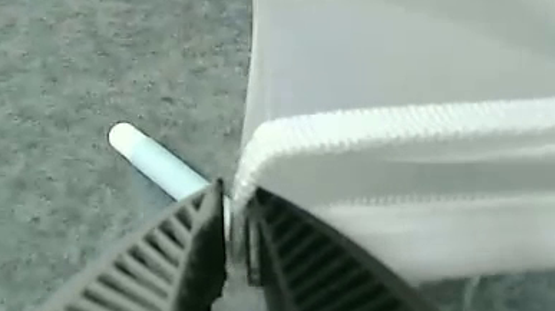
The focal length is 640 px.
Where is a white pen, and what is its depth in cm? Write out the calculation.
Position in the image: (157, 164)
Opposite edges: (144, 175), (165, 148)
Size in the image = √((165 - 144)² + (175 - 148)²) = 34 px
Real size ≈ 1.3 cm
Distance from the camera = focal length · real size / size in the image = 640 · 1.3 / 34 = 24.5 cm
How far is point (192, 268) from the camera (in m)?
0.102
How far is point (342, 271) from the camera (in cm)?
10.0
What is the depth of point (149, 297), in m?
0.092
